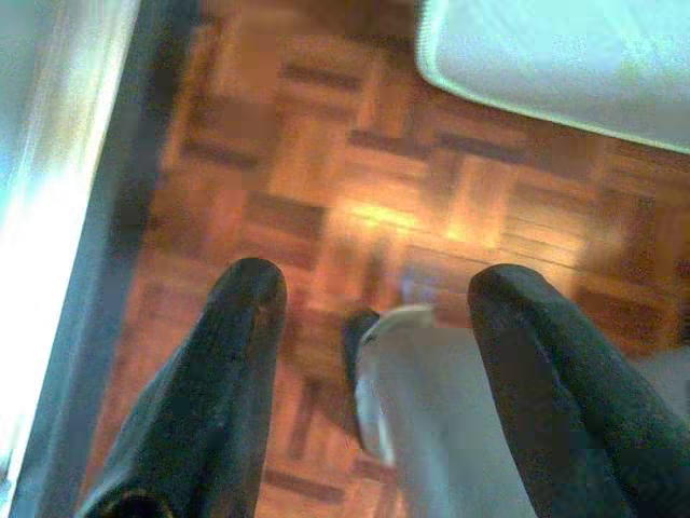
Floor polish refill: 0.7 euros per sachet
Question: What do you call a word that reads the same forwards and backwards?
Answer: A palindrome

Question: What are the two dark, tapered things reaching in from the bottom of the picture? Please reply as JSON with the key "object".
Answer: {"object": "gripper fingers"}

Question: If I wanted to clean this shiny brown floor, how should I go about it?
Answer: Wipe gently with a barely damp cloth.

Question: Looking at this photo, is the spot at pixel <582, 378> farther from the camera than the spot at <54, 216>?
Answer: No.

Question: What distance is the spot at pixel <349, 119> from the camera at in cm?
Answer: Approx. 60.8 cm.

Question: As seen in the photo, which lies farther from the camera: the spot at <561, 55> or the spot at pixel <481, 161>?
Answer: The spot at pixel <481, 161>.

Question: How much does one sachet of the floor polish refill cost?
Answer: One sachet costs 0.7 euros.

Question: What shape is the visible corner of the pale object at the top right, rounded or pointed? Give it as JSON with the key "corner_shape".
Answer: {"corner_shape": "rounded"}

